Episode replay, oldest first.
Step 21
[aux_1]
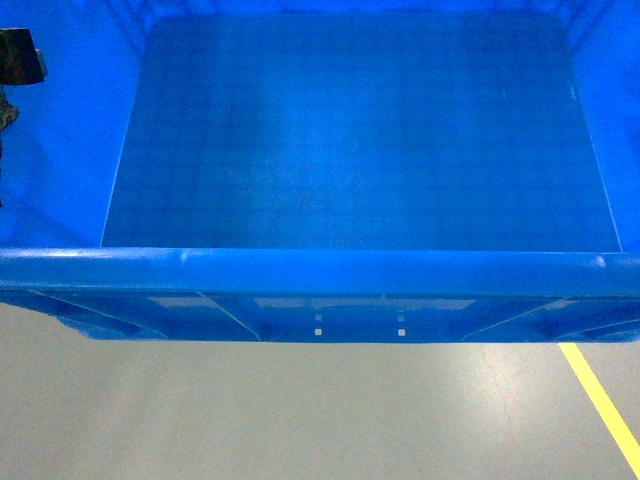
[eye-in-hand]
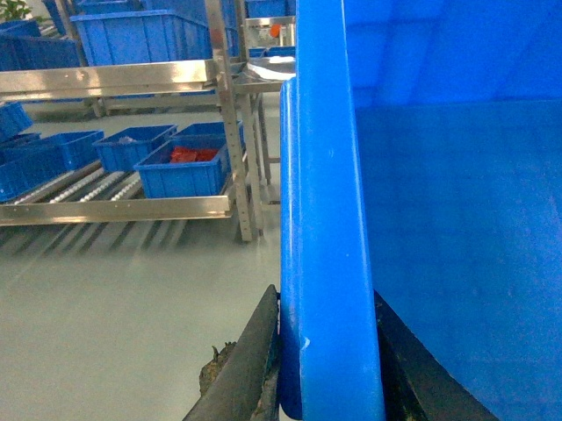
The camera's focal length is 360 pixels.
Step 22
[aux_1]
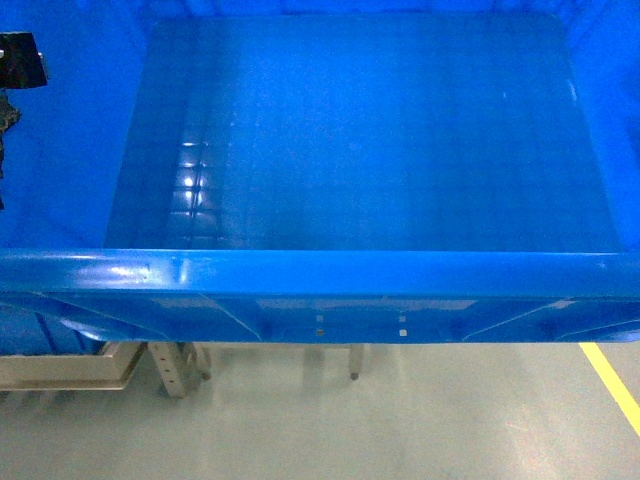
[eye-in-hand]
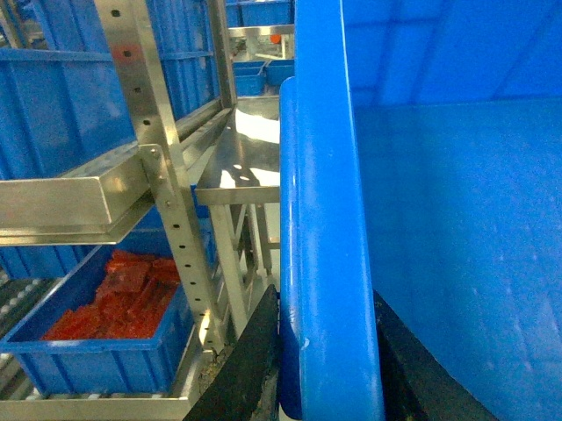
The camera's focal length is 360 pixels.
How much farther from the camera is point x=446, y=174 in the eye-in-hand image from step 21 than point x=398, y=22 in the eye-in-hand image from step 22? 52mm.
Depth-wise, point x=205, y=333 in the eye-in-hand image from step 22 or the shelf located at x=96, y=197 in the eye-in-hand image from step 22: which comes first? The shelf located at x=96, y=197 in the eye-in-hand image from step 22.
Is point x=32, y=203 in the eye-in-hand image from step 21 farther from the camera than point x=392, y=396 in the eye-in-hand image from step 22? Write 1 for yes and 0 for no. 1
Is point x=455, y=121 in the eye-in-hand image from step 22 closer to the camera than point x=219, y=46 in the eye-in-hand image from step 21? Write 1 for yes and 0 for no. 1
